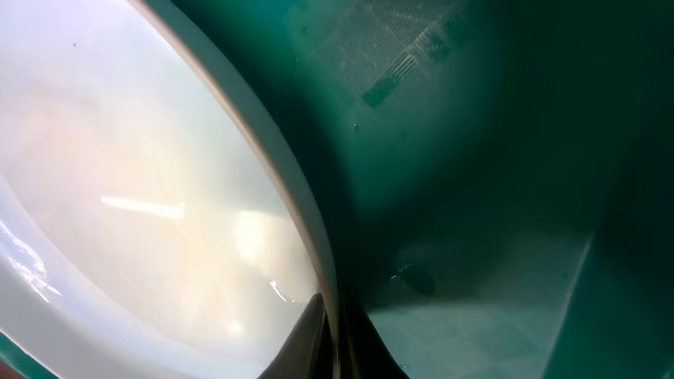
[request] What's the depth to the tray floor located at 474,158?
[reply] That's 2.8 in.
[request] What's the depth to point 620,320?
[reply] That's 3.0 in.
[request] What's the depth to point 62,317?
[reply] That's 5.9 in.
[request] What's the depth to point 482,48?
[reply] That's 2.5 in.
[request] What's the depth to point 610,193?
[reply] That's 2.6 in.
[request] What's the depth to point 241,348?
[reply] That's 5.0 in.
